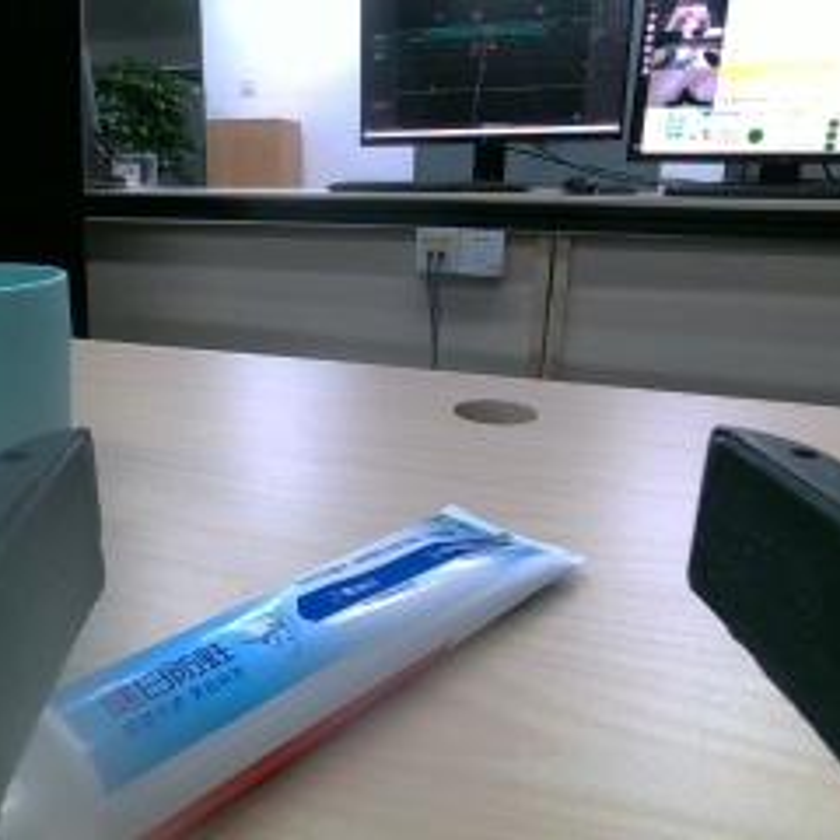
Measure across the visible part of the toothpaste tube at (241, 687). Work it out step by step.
Physical span: about 3.5 cm
Edge pixels: (210, 622), (278, 764)
Span in the image = sqrt((278 - 210)^2 + (764 - 622)^2) = 157 px
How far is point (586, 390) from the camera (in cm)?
49.7
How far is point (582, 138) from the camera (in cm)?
167.0
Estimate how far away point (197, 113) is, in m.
2.561
